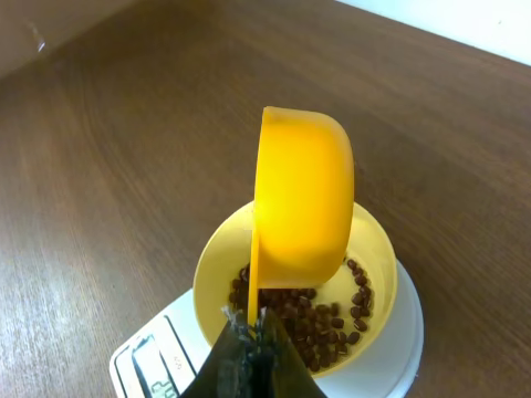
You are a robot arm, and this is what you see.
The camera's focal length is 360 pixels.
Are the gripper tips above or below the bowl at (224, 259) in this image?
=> The gripper tips appear below the bowl at (224, 259) in the image.
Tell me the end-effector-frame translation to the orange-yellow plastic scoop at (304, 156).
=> Move 13 mm right, 39 mm up and 28 mm forward.
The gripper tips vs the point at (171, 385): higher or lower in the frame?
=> In the frame, the gripper tips appear higher than the point at (171, 385).
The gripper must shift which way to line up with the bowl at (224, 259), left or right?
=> Left, no doubt.
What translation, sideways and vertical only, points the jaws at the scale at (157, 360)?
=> 77 mm left and 151 mm down, roughly.
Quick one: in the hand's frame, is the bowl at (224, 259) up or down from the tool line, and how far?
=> For the arm to point straight at the bowl at (224, 259), its up/down shift in the end effector's frame is 68 mm down.
